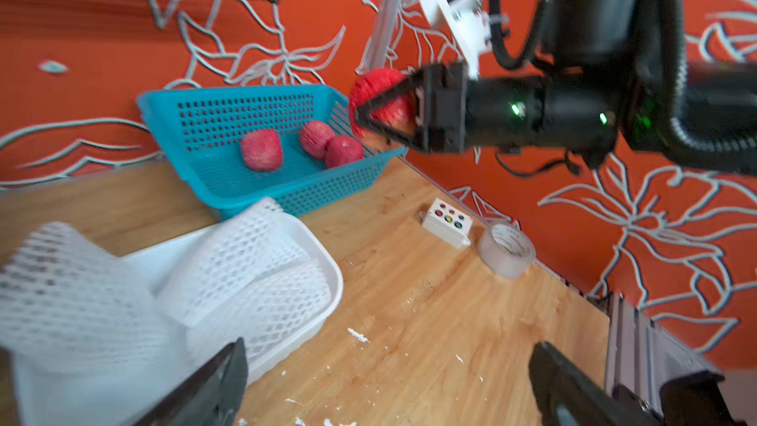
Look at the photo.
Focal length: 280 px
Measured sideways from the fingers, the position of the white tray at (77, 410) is 25.2 cm to the left.
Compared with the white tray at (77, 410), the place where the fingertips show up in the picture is higher.
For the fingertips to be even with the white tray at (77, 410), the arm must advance 6.9 cm.
